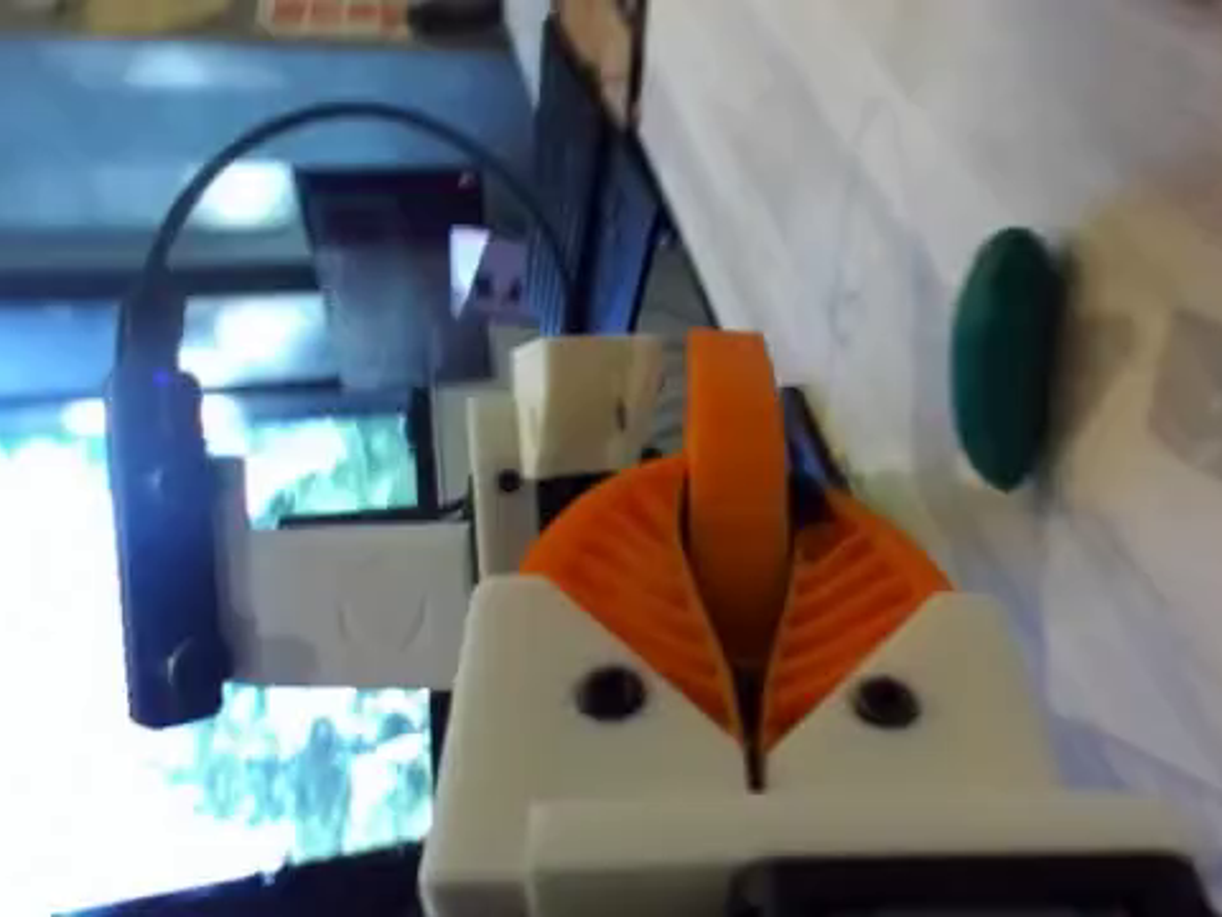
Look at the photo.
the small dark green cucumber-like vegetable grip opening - 3.7 cm.
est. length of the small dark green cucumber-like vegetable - 8.9 cm.
